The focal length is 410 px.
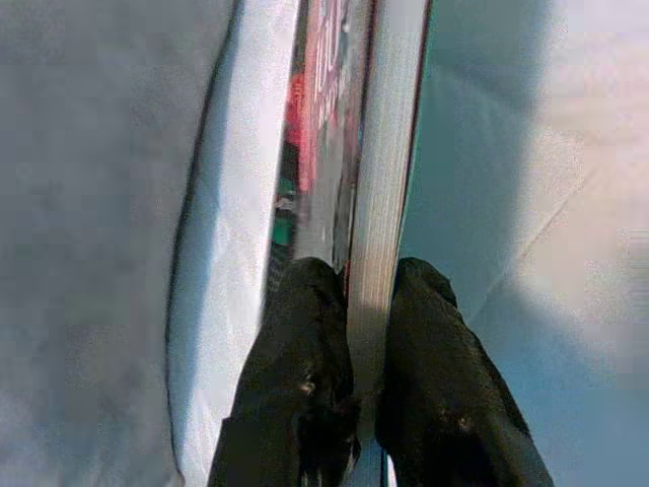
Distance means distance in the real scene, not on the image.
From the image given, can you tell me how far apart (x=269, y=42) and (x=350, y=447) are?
0.260 m

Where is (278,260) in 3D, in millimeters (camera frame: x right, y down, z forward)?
(-26, 10, 232)

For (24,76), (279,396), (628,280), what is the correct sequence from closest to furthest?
1. (279,396)
2. (628,280)
3. (24,76)

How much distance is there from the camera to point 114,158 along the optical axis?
229 mm

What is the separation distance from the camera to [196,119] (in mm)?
275

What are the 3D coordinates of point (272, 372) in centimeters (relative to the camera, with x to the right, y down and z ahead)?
(-0.8, 2.0, 6.4)

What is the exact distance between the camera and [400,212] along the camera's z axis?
7.2 centimetres

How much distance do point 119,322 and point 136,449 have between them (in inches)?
3.35

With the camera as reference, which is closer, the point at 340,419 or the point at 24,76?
the point at 340,419

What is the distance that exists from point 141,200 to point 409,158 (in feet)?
0.699

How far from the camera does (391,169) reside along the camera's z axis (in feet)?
0.232

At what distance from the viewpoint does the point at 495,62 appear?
0.490ft

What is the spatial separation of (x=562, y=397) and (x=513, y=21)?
129 millimetres

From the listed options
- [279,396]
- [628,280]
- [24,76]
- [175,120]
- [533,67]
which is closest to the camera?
[279,396]

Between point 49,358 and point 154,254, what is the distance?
7.8 centimetres

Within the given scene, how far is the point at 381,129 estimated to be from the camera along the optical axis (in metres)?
0.069

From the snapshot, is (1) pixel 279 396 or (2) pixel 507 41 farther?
(2) pixel 507 41

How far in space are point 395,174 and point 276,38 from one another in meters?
0.226

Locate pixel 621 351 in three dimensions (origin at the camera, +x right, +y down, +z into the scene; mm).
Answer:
(84, 31, 116)

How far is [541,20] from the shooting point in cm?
14.4

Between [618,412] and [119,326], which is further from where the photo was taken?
[119,326]

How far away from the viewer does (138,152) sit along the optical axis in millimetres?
239

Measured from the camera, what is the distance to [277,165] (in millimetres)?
240
